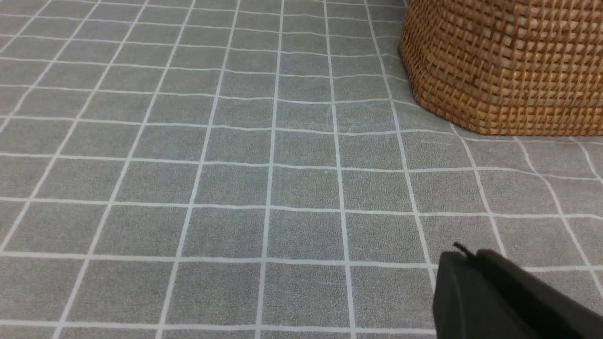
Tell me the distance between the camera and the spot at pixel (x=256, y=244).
9.8 inches

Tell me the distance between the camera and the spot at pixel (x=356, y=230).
10.3 inches

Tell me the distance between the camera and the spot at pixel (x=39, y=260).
9.2 inches

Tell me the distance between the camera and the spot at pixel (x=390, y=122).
13.3 inches

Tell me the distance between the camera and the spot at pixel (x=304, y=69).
15.2 inches

